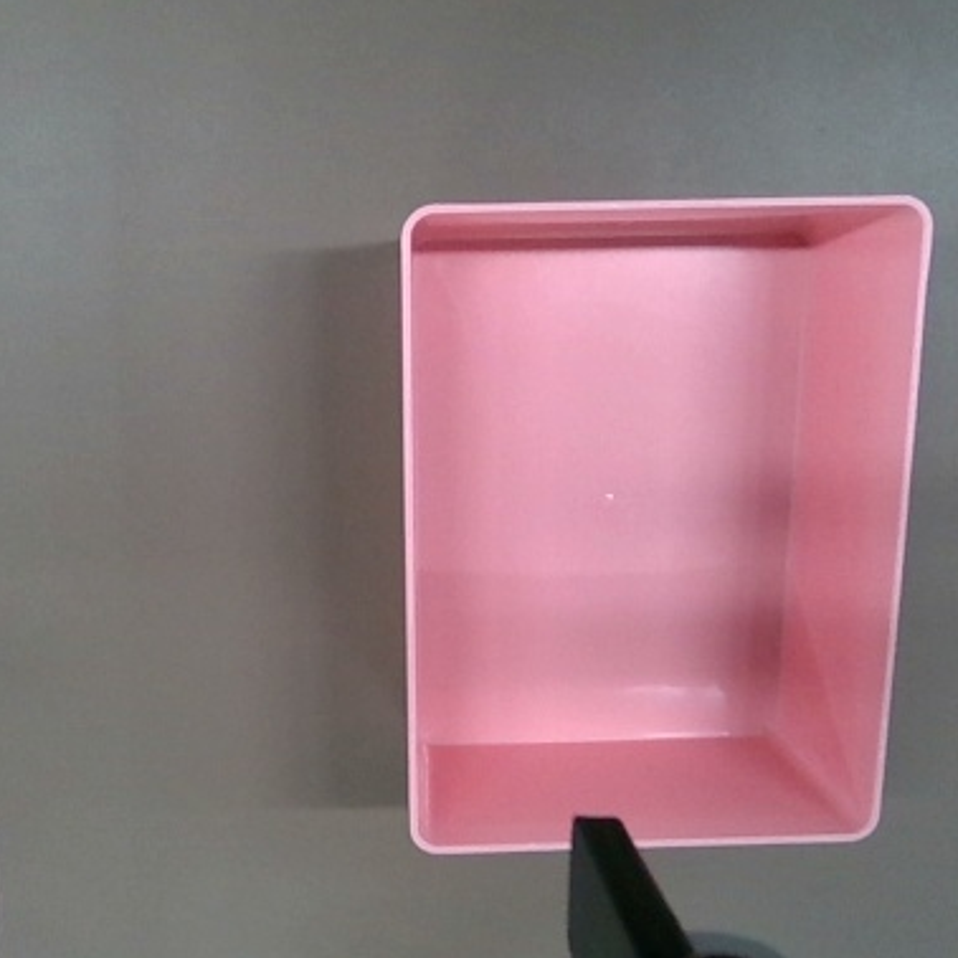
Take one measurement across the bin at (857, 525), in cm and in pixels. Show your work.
Physical size ~ 25.8 cm
Edge pixels: (407, 529), (906, 521)
Apparent size = sqrt((906 - 407)**2 + (529 - 521)**2) = 499 px
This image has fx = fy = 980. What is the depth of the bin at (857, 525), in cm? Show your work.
Distance = focal length * physical size / apparent size = 980 * 25.8 / 499 = 50.7 cm
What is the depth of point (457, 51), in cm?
52.2
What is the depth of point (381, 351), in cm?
55.4
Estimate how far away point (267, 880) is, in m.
0.620
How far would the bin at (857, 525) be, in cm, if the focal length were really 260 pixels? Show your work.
Distance = focal length * physical size / apparent size = 260 * 25.8 / 499 = 13.4 cm
